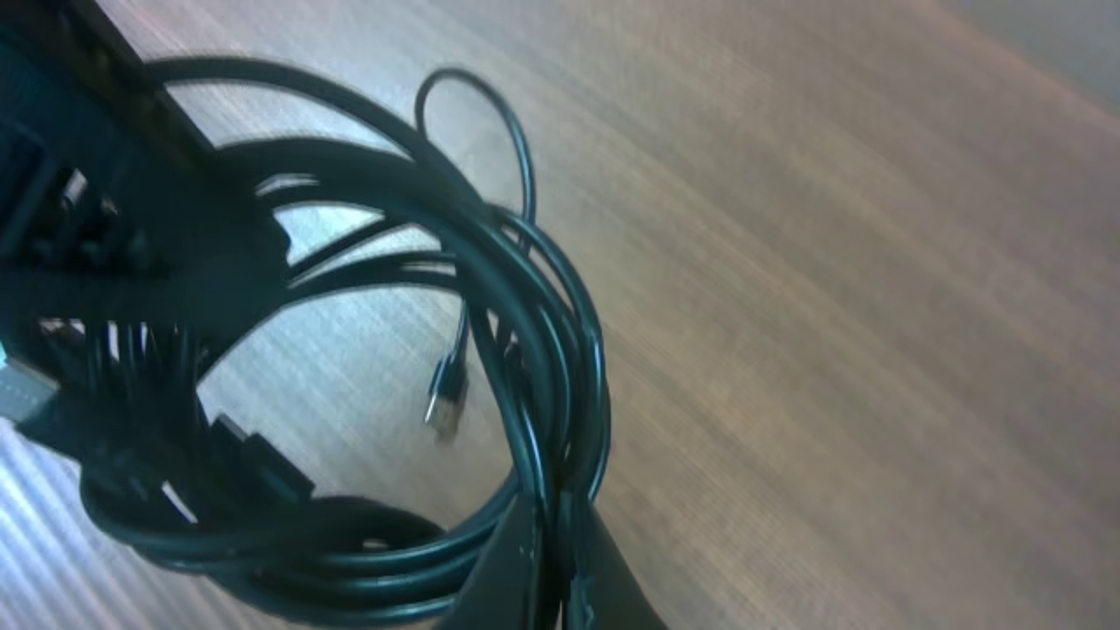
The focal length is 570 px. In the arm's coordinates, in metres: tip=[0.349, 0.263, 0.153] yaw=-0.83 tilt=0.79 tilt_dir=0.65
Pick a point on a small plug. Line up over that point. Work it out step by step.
Small plug: at (445, 408)
Where the gripper would land: (523, 523)
Error right in the picture ≈ -0.037 m
Error up in the picture ≈ 0.050 m
Picture right, in the arm's axes = (cos(yaw), sin(yaw)) = (cos(-0.83), sin(-0.83)) = (0.675, -0.738)
Picture up, in the arm's axes = (-sin(yaw), cos(yaw)) = (0.738, 0.675)
Move = error right × picture right + error up × picture up = -0.037 × (0.675, -0.738) + 0.050 × (0.738, 0.675) = (0.012, 0.061) m
New position = tip + move = (0.349, 0.263) + (0.012, 0.061) = (0.361, 0.324) m
Distance to move = √(0.012² + 0.061²) = 0.062 m
Already lined up (within 0.02 m)? 0.062 ≥ 0.02, so no
